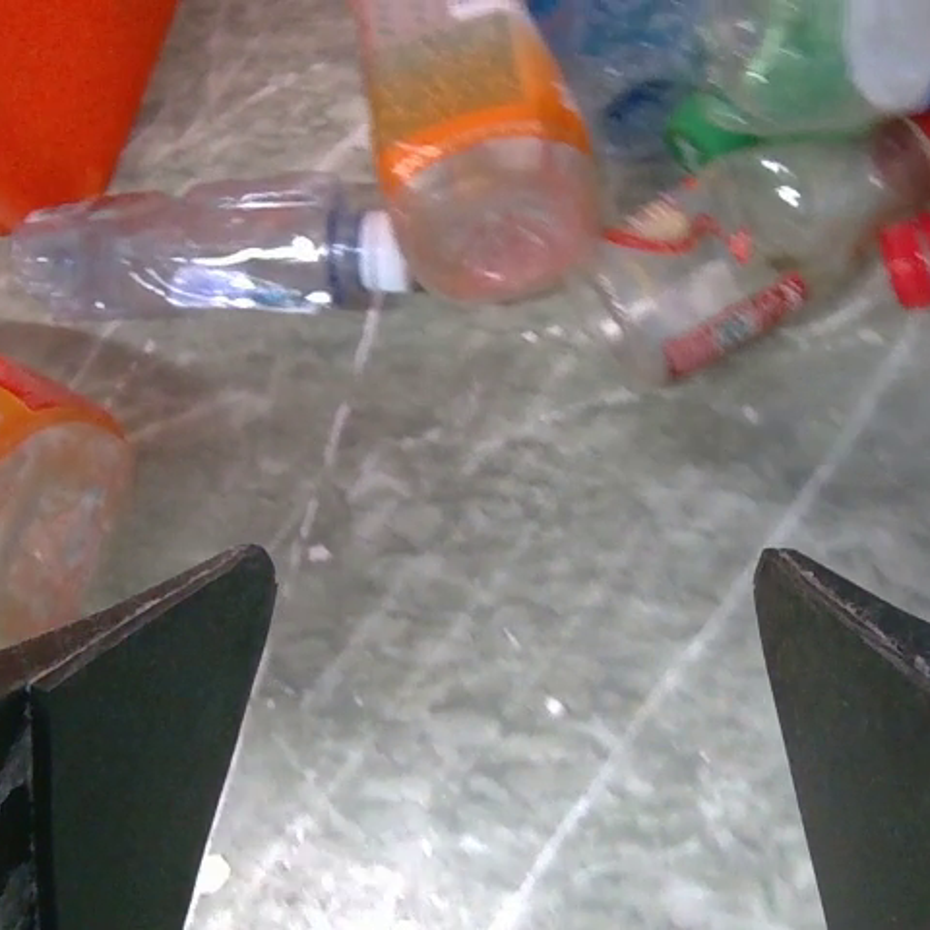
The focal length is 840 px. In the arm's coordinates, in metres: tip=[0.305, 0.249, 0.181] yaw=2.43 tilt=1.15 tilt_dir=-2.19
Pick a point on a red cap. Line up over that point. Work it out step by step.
Red cap: pixel (921, 276)
Spot straight below the gripper: (628, 632)
Gap right in the image ≈ 0.110 m
Gap up in the image ≈ 0.121 m
Image right, in the arm's axes = (cos(yaw), sin(yaw)) = (cos(2.43), sin(2.43)) = (-0.757, 0.653)
Image up, in the arm's axes = (-sin(yaw), cos(yaw)) = (-0.653, -0.757)
Move = gap right * image right + gap up * image up = 0.110 * (-0.757, 0.653) + 0.121 * (-0.653, -0.757) = (-0.162, -0.020) m
Goal = tip + move = (0.305, 0.249) + (-0.162, -0.020) = (0.143, 0.229) m
Length of the move = sqrt((-0.162)^2 + (-0.020)^2) = 0.163 m
Lined up before the move (within 0.02 m)? 0.163 >= 0.02, so no
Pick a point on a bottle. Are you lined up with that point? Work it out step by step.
Bottle: pixel (487, 175)
Spot straight below the gripper: (628, 632)
Gap right in the image ≈ -0.029 m
Gap up in the image ≈ 0.131 m
Image right, in the arm's axes = (cos(yaw), sin(yaw)) = (cos(2.43), sin(2.43)) = (-0.757, 0.653)
Image up, in the arm's axes = (-sin(yaw), cos(yaw)) = (-0.653, -0.757)
Move = gap right * image right + gap up * image up = -0.029 * (-0.757, 0.653) + 0.131 * (-0.653, -0.757) = (-0.064, -0.118) m
Goal = tip + move = (0.305, 0.249) + (-0.064, -0.118) = (0.241, 0.131) m
Length of the move = sqrt((-0.064)^2 + (-0.118)^2) = 0.134 m
Lined up (within 0.02 m)? 0.134 >= 0.02, so no
